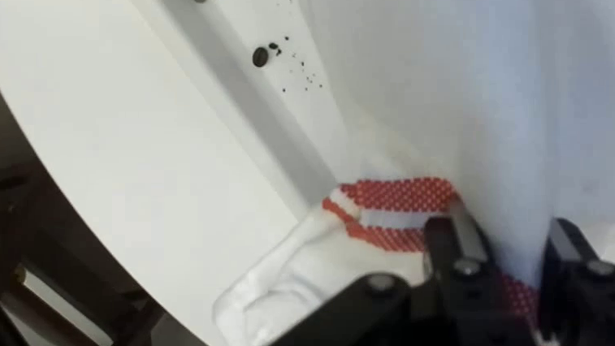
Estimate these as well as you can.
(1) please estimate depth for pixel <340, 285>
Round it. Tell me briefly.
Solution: Somewhere near 7 inches.
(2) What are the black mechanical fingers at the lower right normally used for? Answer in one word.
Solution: Gripping
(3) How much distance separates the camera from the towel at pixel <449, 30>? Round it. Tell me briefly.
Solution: I'd say 5 inches.
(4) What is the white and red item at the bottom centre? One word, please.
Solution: Towel
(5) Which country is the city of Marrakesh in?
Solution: Morocco
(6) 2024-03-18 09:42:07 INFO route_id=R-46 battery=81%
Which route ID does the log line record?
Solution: The route ID recorded is R-46.
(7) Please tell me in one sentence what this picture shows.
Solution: A black gripper is holding a white towel with red patterned bands over a white surface scattered with small dark bits.
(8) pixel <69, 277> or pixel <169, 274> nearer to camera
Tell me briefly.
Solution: Going with pixel <169, 274>.
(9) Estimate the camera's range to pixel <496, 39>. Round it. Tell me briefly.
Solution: Somewhere near 5 inches.
